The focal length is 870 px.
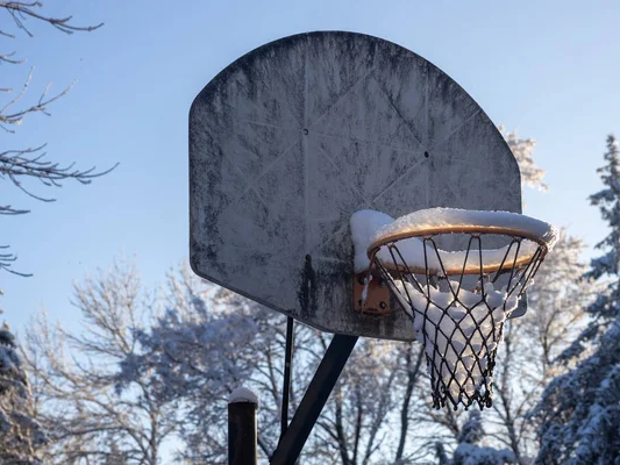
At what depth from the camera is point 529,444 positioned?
17618 mm

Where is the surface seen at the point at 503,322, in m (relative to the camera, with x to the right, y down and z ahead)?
(0.90, 0.42, 4.05)

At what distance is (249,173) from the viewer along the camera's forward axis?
442cm

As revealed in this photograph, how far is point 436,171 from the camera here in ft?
16.5

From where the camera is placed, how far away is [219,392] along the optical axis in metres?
16.0

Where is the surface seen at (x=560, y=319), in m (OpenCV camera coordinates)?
(5.73, 1.98, 19.94)

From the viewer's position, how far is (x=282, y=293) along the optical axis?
435 centimetres

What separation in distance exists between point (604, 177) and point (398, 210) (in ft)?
36.0

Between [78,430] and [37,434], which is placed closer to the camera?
[37,434]

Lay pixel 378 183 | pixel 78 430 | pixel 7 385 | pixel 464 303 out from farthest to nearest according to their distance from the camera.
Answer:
1. pixel 78 430
2. pixel 7 385
3. pixel 378 183
4. pixel 464 303

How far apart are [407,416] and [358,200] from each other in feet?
43.4

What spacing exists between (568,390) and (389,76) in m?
10.4

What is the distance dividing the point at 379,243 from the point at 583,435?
10277 millimetres

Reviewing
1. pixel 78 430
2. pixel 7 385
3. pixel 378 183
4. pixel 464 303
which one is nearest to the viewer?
pixel 464 303

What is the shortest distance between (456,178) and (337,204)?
0.84m

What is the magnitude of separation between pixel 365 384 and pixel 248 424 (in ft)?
43.0

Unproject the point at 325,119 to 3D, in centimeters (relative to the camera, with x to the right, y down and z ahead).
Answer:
(8, -62, 476)

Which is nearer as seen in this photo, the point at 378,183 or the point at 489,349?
the point at 489,349

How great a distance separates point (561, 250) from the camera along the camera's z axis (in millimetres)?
19826

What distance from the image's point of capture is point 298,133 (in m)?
4.65

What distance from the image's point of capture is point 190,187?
4204 mm

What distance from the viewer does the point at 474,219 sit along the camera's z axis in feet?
12.8

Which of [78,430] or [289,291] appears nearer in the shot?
[289,291]
